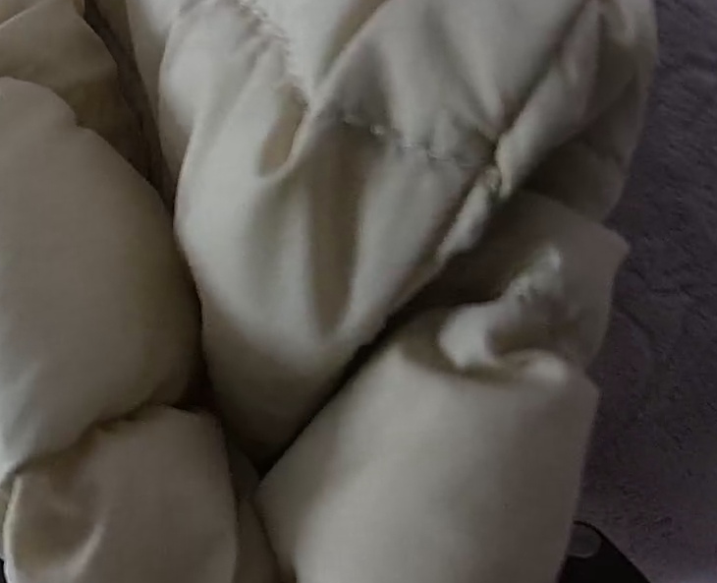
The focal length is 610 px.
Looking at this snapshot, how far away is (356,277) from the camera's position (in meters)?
0.056

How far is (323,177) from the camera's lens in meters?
0.053

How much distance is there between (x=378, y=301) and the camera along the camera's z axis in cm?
5.5

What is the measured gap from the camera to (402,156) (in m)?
0.053

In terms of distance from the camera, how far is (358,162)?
54 mm

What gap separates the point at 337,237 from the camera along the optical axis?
55 millimetres
